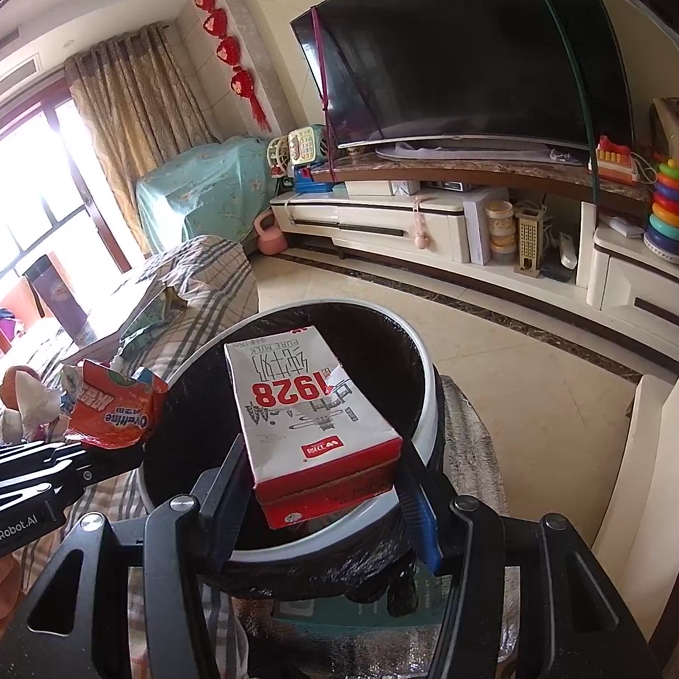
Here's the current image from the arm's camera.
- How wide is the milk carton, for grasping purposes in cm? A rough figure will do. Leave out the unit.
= 5
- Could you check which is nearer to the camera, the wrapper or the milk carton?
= milk carton
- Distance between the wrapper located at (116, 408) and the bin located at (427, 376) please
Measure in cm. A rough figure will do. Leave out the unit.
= 16
